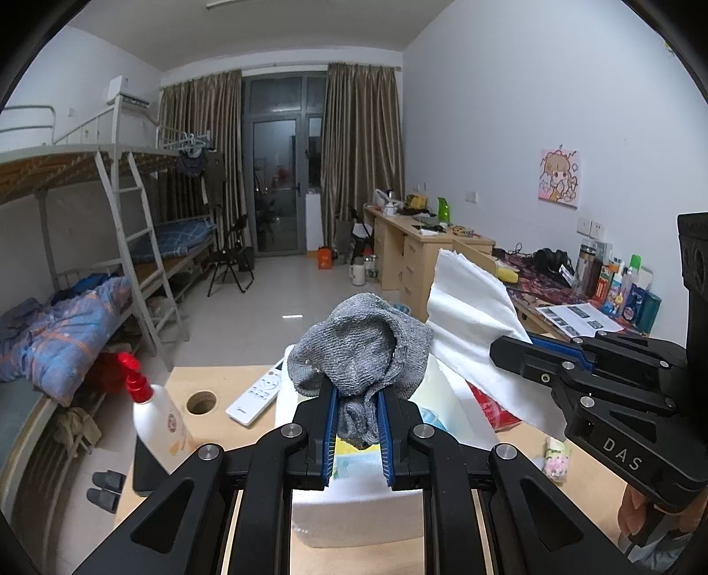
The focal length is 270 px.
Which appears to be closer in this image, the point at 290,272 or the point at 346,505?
the point at 346,505

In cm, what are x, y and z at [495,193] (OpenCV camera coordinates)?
(96.9, -79.1, 159.0)

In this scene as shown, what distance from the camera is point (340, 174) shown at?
318.6 cm

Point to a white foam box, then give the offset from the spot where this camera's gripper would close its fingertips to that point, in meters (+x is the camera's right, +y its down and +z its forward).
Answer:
[354, 509], offset (0.000, 0.100, 0.016)

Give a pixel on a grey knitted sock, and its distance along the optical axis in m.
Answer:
[361,354], 0.110 m

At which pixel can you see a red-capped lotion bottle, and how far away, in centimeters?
(157, 420), 21.5 centimeters

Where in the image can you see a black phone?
(144, 469)

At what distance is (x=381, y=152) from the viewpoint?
3140mm

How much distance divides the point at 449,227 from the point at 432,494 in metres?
2.16

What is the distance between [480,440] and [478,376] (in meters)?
0.08

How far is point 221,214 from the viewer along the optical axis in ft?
10.13

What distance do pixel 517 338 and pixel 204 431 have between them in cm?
42.8

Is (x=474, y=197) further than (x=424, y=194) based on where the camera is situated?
No

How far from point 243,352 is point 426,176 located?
97.73 inches

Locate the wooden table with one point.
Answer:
(589, 496)

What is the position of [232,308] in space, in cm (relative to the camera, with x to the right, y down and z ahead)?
(-112.2, 0.3, 230.1)

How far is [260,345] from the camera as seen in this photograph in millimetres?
1830

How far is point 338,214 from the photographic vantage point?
3.39m

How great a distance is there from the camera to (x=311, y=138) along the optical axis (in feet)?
10.13

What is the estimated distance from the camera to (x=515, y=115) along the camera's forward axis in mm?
1178

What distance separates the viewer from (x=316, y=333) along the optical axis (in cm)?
11.3

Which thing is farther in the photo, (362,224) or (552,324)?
(362,224)

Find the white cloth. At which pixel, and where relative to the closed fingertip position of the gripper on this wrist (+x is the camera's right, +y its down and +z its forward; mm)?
(469, 341), offset (65, -16, 16)
